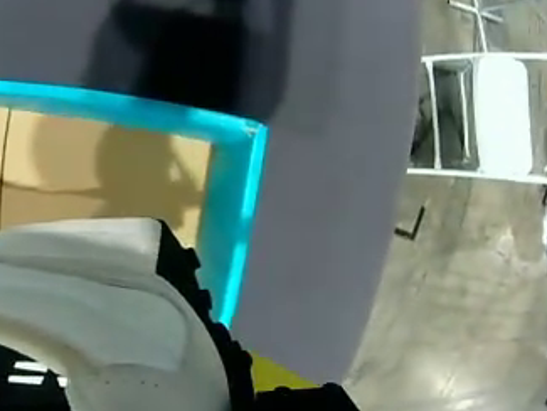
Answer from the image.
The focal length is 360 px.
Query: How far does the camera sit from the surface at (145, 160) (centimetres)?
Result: about 32.3 cm
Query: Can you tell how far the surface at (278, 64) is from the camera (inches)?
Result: about 13.9 in
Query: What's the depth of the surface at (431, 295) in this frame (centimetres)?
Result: about 156.9 cm
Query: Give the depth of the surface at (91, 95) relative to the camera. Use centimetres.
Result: about 18.0 cm
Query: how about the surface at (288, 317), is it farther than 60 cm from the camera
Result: no
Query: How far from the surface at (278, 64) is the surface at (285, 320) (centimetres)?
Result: about 28.9 cm
